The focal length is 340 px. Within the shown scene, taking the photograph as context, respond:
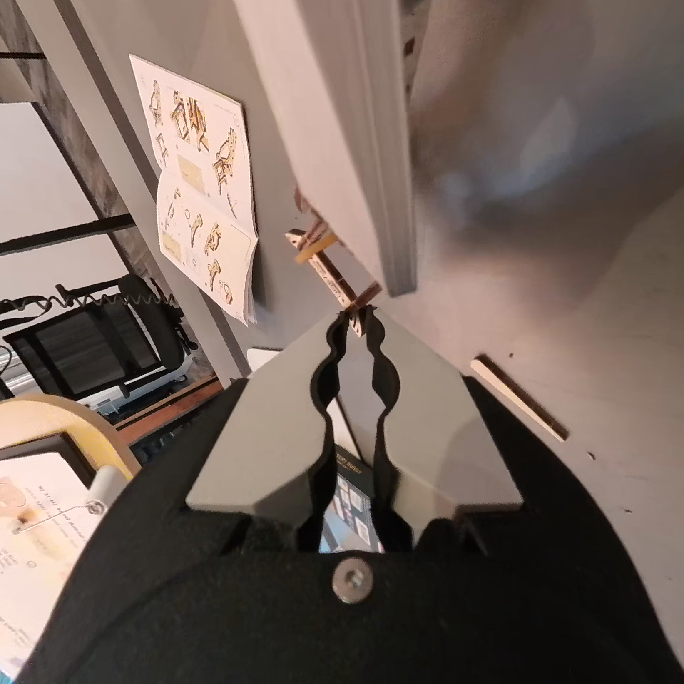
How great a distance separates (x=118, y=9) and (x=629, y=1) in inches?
13.69

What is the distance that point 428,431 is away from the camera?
77 millimetres

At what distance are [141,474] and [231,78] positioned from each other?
0.232 metres

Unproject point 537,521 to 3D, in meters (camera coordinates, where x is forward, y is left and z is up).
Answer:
(0.058, -0.035, -0.032)

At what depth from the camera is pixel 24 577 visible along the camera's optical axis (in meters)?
0.274

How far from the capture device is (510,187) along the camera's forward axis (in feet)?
0.396

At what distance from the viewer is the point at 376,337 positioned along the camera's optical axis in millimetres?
116

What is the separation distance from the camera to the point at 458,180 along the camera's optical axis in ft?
0.439

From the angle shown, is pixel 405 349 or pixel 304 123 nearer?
pixel 304 123

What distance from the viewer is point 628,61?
3.41 inches

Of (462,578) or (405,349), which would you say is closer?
(462,578)

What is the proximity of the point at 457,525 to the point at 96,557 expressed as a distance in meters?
0.062

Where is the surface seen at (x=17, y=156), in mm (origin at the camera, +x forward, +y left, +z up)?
(3437, 3142, 1803)

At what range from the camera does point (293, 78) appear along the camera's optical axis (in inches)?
1.57

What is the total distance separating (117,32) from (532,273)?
1.226ft

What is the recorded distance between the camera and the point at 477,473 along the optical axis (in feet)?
0.221

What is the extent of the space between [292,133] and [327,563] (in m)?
0.063

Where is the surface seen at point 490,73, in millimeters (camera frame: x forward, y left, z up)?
(110, -49, 89)

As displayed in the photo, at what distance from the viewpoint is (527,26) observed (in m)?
0.098

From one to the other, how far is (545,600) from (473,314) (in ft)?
0.414
